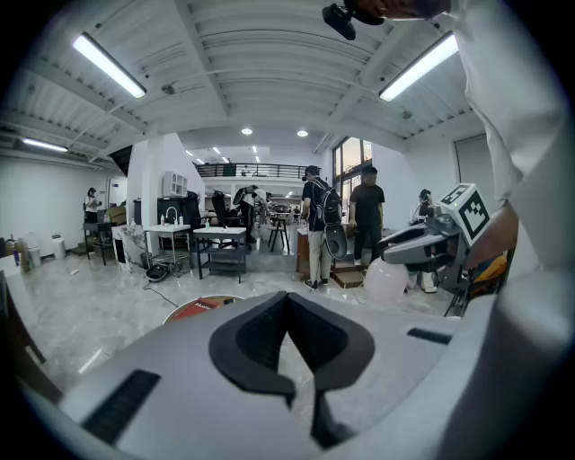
The point at x=206, y=271 vs the point at x=393, y=172: is the first one farther from the camera? Reply YES or NO.
NO
Let me know the depth of the point at x=349, y=269. Answer in meters.
The z-distance from the camera to the point at x=349, y=269 is 2.20 m.
What is the direct line distance between the point at x=278, y=256 and the point at x=349, y=269? Answer in meters.
The segment joining the point at x=278, y=256 and the point at x=349, y=269 has a length of 1.30 m.
